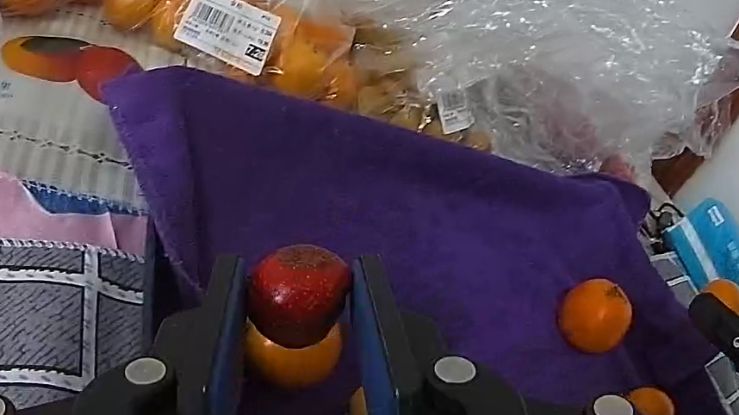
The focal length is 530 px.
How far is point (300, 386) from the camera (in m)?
0.166
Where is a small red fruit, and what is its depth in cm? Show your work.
Pixel: (298, 285)
Edges: (280, 344), (310, 244)
Span in pixels = √((310 - 280)² + (344 - 244)²) = 104 px
Real span ≈ 2.3 cm
Distance from the camera = focal length × real span / span in pixels = 530 × 2.3 / 104 = 11.7 cm
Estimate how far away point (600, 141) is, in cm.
37.0
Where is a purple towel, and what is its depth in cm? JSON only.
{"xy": [480, 243], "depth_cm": 28.5}
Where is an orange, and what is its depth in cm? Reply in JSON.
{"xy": [595, 309], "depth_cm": 24.0}
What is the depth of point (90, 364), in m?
0.150
